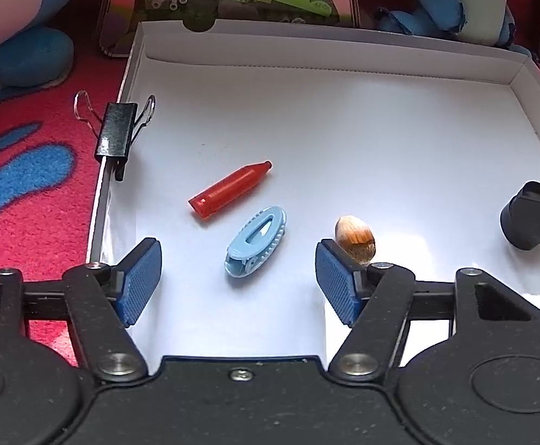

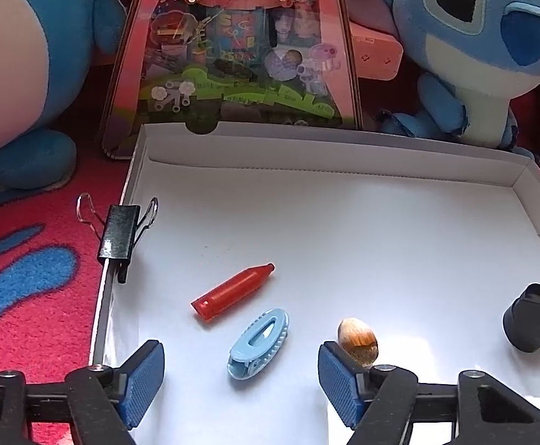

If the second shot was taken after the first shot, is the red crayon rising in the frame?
No.
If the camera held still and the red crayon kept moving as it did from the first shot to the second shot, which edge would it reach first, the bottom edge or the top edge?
The bottom edge.
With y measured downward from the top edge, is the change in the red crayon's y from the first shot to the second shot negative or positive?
Positive.
